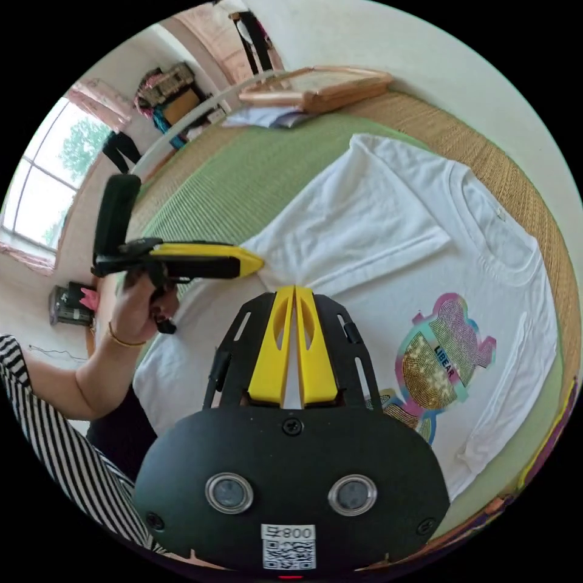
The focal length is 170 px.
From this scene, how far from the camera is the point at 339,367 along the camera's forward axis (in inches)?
2.72

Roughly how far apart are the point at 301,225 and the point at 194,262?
0.128 m

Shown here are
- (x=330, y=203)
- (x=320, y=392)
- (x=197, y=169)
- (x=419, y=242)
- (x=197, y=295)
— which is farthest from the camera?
(x=197, y=169)

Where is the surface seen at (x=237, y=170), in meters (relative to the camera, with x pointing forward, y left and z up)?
(0.259, 0.107, 0.238)

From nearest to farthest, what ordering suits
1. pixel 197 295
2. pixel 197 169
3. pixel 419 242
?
pixel 419 242
pixel 197 295
pixel 197 169

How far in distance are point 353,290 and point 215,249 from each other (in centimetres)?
14.8

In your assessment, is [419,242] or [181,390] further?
[181,390]

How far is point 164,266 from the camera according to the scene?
139mm

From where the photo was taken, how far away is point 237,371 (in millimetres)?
66

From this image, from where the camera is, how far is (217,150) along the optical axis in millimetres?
303

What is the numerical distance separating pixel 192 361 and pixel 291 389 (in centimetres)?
14.8

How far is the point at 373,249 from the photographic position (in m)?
0.167

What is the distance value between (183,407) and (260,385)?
247 millimetres

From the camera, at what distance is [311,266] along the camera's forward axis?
0.601ft

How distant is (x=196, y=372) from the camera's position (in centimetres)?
20.1

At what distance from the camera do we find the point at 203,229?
250mm

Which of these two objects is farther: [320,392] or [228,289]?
[228,289]

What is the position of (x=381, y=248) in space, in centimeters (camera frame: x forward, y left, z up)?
(16.5, -9.4, 5.3)

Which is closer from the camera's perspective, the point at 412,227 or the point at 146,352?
the point at 412,227

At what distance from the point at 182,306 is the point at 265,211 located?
0.613 feet

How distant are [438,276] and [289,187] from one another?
0.221 meters

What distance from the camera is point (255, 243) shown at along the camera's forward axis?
0.209 metres

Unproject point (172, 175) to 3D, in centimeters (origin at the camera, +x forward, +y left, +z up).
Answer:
(34.7, 35.5, 35.4)
